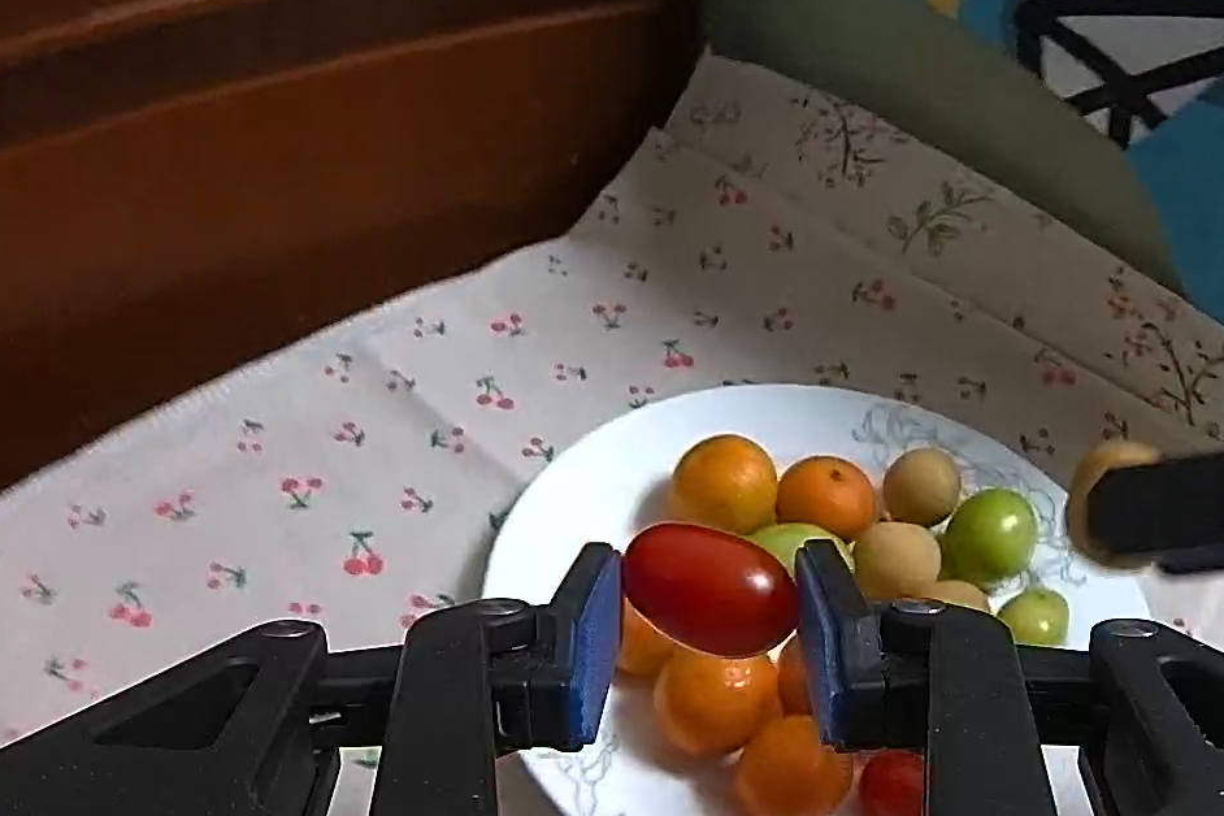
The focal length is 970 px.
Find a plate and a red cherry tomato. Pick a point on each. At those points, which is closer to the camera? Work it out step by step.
Plate: at (602, 486), depth ≈ 30.5 cm
Red cherry tomato: at (703, 585), depth ≈ 13.8 cm
Comparison: 13.8 < 30.5
Closer to the camera: red cherry tomato
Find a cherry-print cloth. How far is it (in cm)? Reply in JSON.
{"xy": [776, 239], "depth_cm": 40.7}
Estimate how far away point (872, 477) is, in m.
0.332
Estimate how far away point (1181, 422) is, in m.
0.331
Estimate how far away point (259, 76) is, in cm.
31.1
